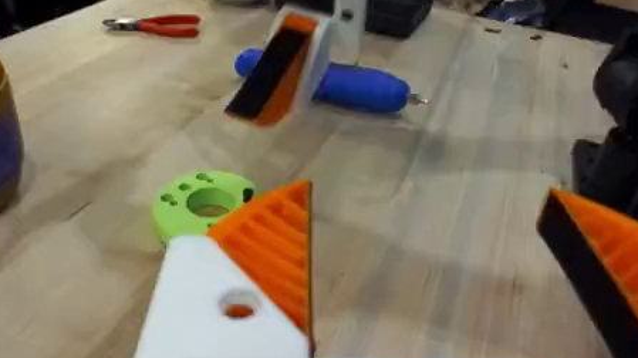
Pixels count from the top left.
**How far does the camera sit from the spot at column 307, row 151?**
51.8 centimetres

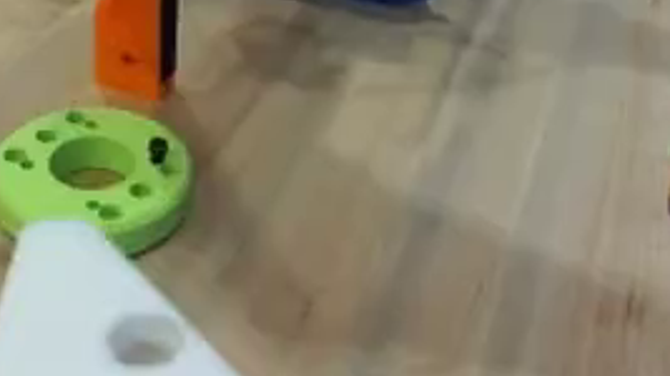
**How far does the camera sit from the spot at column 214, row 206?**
42.0 centimetres

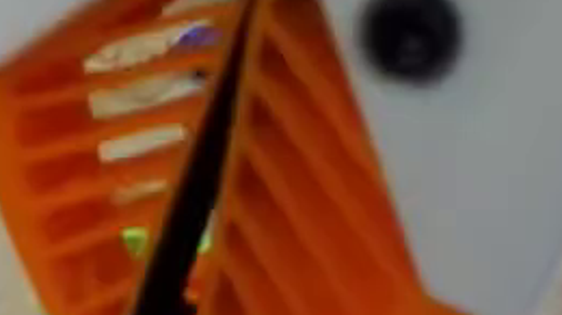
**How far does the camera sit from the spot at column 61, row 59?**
12.4 centimetres

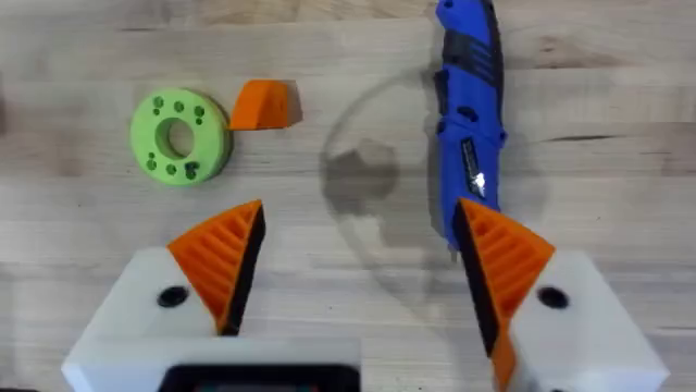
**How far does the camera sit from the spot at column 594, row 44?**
32.8 centimetres

